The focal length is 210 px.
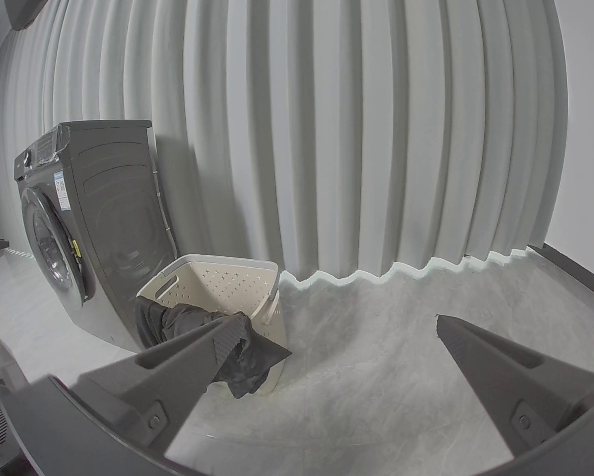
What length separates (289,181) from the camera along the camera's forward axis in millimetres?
876

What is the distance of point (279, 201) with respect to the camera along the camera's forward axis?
0.98 metres

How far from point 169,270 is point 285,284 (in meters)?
0.59

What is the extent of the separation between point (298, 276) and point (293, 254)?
120 millimetres

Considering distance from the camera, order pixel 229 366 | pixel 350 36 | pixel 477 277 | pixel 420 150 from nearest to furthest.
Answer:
1. pixel 229 366
2. pixel 350 36
3. pixel 420 150
4. pixel 477 277

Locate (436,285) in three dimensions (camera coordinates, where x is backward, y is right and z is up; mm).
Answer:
(-919, 687, -258)

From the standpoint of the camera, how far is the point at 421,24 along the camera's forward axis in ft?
1.70

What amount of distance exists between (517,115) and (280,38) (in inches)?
47.45

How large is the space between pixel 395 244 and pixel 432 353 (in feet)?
1.79

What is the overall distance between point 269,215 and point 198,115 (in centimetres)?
53.7

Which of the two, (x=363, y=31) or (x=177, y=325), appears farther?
(x=363, y=31)

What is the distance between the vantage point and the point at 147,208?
0.76 m

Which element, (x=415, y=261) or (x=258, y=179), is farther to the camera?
(x=415, y=261)

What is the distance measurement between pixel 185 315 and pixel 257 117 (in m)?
0.74

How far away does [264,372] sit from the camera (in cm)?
47.6

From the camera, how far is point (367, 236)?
3.227 feet

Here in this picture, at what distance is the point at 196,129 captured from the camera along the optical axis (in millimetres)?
808

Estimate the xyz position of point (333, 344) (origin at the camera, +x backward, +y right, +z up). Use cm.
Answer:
(-73.7, 12.2, -39.5)

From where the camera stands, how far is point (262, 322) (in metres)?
0.49

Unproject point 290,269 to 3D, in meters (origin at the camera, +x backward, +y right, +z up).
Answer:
(-1.104, -0.034, -0.160)

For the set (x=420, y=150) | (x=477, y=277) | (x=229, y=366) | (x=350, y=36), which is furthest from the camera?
(x=477, y=277)

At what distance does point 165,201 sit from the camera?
951 mm

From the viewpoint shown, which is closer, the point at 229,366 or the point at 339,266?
the point at 229,366
